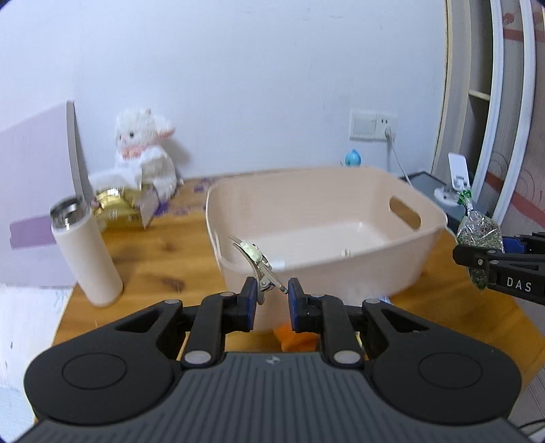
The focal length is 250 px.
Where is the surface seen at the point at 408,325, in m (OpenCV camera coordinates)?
(0.049, 0.037, 0.076)

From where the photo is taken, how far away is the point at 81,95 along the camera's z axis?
0.476 metres

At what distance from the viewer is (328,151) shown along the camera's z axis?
0.732 metres

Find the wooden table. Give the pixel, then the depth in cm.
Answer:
[164,259], 40.0 cm

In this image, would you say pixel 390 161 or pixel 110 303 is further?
pixel 390 161

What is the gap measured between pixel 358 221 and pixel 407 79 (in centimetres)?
56.1

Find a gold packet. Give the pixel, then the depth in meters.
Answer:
[116,208], 0.453 meters

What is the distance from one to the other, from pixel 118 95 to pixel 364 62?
0.688m

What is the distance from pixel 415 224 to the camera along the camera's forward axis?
1.292ft

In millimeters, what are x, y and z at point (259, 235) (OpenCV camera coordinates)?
(-22, 22, 430)

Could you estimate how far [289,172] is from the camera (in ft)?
1.293

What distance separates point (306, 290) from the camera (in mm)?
238

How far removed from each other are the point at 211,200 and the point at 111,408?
12.47 inches

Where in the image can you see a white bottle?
[85, 256]

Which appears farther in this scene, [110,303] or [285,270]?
[110,303]

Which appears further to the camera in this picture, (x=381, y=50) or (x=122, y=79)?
(x=381, y=50)

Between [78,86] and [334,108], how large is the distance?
731 millimetres

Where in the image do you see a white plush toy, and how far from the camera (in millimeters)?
[143,153], 501 millimeters

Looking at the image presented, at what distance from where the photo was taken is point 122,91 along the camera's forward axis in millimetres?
510

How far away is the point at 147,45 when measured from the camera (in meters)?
0.463

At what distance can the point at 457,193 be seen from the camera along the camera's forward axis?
0.676 metres

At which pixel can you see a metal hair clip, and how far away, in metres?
(256, 261), 0.160 metres

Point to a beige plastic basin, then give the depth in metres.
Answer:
(341,186), 0.430 metres
